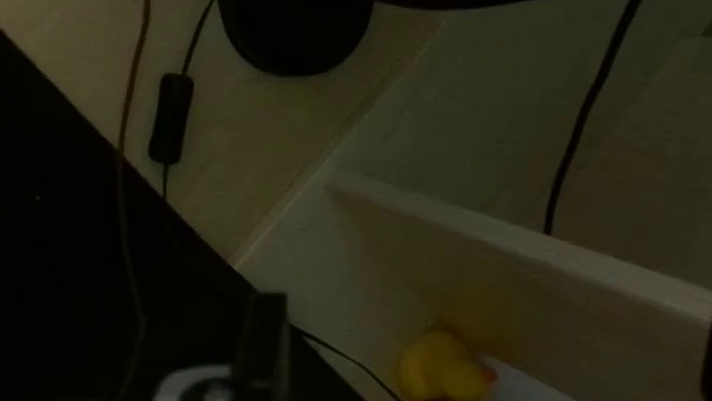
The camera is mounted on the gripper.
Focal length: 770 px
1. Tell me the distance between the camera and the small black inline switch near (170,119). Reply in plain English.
The camera sees the small black inline switch near (170,119) at a depth of 0.523 m.
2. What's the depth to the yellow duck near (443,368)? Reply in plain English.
Along the camera's viewing axis, the yellow duck near (443,368) is 0.663 m out.
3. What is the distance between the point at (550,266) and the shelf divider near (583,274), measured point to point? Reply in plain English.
In the real scene, the point at (550,266) and the shelf divider near (583,274) are separated by 0.023 m, point to point.
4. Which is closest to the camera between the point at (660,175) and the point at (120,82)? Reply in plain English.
Of the two, the point at (660,175) and the point at (120,82), the one nearest the camera is the point at (120,82).
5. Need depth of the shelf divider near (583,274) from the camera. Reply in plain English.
Measured from the camera, the shelf divider near (583,274) is 0.427 m away.
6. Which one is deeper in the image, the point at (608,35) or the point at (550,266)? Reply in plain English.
Measured from the camera, the farther of the point at (550,266) and the point at (608,35) is the point at (608,35).
